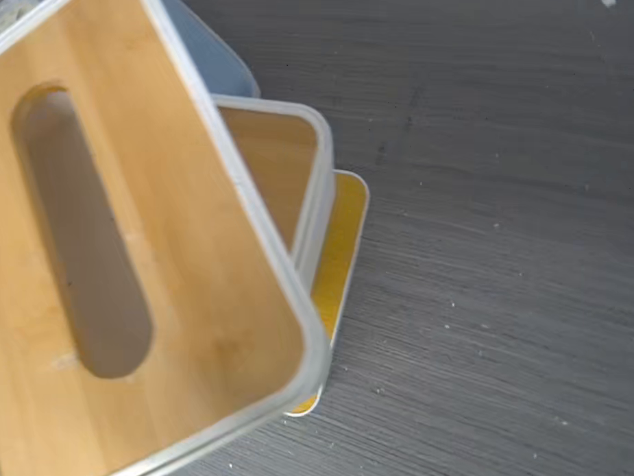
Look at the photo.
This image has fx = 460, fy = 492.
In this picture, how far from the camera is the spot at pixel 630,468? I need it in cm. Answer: about 31.5 centimetres
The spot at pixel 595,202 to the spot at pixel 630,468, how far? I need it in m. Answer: about 0.148 metres
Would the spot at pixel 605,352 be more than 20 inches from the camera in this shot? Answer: no
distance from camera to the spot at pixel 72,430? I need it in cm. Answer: about 13.3 centimetres
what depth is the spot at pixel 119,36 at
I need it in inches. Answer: about 6.6 inches
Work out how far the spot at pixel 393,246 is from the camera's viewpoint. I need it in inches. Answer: about 14.1 inches
